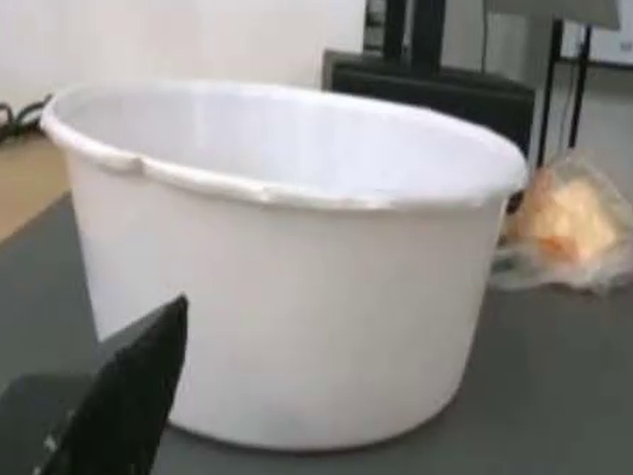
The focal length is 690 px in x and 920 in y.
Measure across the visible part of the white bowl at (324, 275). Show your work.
Physical span ≈ 17.6 cm
Edge pixels: (77, 235), (482, 301)
Span in the image = √((482 - 77)² + (301 - 235)²) = 410 px
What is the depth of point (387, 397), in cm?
29.4
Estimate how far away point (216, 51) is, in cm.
77.0
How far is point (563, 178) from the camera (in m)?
0.513
